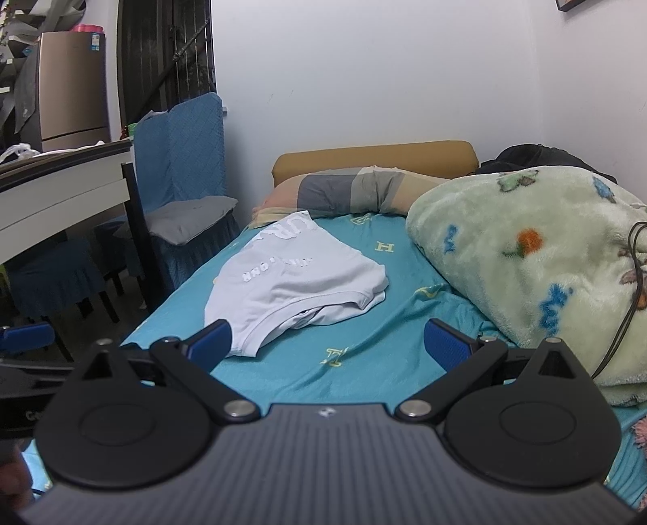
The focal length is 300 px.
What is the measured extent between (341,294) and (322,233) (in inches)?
5.94

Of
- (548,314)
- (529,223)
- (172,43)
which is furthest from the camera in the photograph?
(172,43)

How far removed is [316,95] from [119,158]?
2.721 feet

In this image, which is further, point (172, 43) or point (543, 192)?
point (172, 43)

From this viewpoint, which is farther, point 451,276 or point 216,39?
point 216,39

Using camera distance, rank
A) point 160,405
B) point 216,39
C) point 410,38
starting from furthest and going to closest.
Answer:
point 216,39, point 410,38, point 160,405

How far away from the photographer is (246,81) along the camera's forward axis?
121.1 cm

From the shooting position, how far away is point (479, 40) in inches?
35.01

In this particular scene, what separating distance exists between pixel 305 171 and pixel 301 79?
1.440ft

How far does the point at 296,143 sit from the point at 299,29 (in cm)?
55.0

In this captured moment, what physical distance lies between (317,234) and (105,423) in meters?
0.509

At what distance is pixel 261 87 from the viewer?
1208 millimetres

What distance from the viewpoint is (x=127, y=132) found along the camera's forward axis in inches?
58.55

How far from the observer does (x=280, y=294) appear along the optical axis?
41.1 centimetres

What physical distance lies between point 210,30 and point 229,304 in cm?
156.3

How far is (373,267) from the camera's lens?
484 mm

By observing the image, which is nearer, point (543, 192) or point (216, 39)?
point (543, 192)

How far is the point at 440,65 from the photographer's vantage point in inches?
38.94

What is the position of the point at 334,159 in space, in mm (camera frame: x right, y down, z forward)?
(24, -359, 1138)

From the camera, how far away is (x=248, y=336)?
1.203ft

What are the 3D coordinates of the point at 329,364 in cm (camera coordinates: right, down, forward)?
(0.1, 13.5, 33.8)

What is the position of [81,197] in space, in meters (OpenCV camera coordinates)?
(-0.670, -0.146, 0.601)

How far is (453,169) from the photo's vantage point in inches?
40.78
